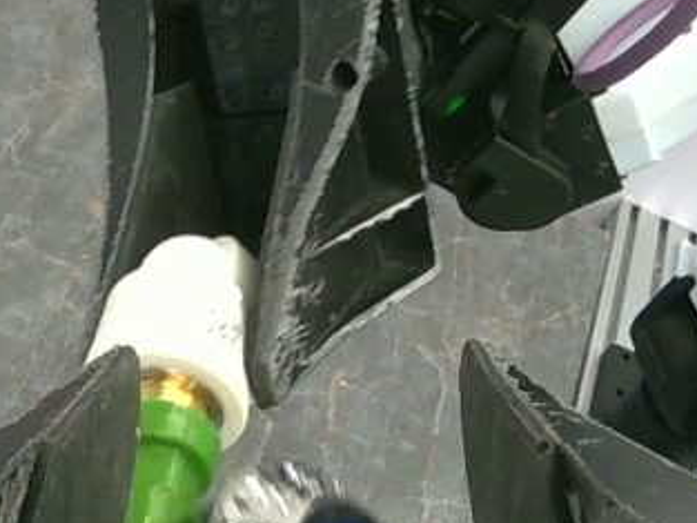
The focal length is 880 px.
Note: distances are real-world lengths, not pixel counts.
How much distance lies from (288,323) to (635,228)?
0.677m

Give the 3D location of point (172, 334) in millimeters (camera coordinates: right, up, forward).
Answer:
(-38, -16, 189)

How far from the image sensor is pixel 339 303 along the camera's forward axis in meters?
0.223

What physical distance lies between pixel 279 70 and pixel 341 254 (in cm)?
6.1

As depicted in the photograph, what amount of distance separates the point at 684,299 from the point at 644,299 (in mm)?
221

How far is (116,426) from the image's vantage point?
0.418 feet

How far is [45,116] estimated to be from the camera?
67.6 centimetres

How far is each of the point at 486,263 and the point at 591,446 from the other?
622 mm

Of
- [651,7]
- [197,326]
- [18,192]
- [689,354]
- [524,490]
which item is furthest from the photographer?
[18,192]

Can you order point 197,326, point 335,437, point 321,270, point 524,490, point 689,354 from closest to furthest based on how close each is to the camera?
point 524,490 → point 197,326 → point 321,270 → point 689,354 → point 335,437

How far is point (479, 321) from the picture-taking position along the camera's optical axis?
665mm

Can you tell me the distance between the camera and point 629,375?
0.650 metres

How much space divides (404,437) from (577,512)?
0.492m

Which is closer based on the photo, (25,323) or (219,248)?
(219,248)

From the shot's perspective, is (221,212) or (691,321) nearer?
(221,212)

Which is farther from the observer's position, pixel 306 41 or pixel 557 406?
pixel 306 41

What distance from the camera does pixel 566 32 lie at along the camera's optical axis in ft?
1.161

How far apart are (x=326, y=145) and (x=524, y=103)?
14.4 centimetres

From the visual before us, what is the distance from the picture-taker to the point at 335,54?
0.218 meters

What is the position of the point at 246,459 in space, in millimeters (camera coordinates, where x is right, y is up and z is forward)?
(-61, -118, 518)

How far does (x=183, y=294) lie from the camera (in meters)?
0.199

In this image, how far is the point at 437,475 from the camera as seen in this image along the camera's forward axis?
0.554m

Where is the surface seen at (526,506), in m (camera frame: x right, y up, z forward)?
(0.021, -0.028, 0.102)
